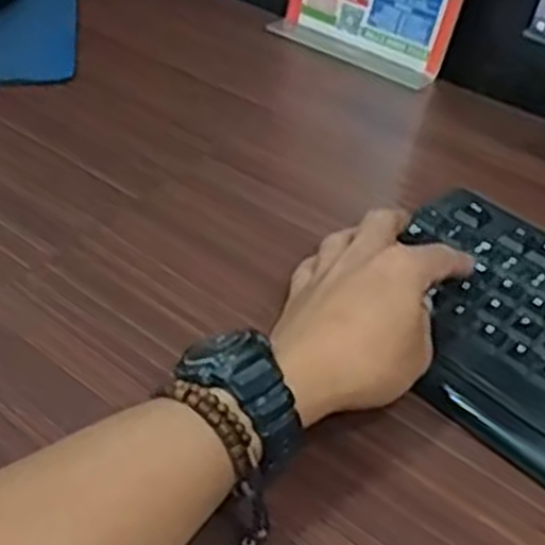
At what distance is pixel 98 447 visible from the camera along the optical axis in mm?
330

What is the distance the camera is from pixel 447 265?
465mm

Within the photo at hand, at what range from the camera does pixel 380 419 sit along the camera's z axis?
45.8 cm

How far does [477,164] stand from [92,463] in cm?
48.7

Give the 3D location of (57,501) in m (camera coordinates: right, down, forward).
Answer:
(-0.081, 0.088, 0.311)

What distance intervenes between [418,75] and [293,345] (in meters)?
0.410

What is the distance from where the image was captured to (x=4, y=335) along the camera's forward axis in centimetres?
46.5

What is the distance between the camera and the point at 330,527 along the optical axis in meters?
0.409

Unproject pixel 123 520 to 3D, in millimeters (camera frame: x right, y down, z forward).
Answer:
(-58, 97, 321)

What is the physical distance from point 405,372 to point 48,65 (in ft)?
1.714

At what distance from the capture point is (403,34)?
0.737 m

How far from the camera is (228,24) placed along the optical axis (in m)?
0.788

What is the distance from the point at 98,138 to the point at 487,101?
309 millimetres

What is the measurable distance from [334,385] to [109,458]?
0.362ft

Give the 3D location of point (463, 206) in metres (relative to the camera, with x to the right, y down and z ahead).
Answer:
(0.118, -0.040, 0.573)

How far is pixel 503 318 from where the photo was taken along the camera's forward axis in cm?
49.8

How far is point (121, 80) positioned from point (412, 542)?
1.439 feet

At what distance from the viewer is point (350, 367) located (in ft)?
1.287
